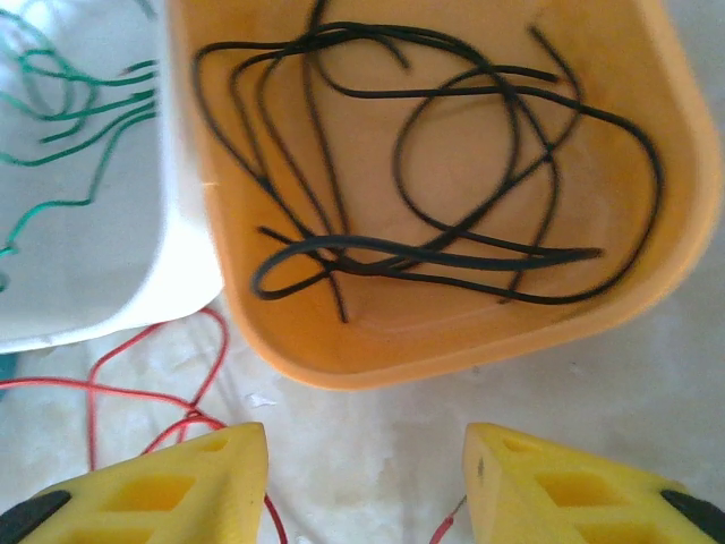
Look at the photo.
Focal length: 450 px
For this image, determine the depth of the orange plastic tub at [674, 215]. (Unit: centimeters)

Depth: 13.0 centimeters.

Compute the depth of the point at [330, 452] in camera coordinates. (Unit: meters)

Estimated at 0.216 meters.

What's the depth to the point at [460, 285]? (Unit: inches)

7.8 inches.

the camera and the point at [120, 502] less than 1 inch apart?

No

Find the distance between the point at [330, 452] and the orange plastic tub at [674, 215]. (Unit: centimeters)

Looks like 17.2 centimeters.

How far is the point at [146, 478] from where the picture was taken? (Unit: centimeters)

The camera is 7.0 centimeters from the point at [146, 478].

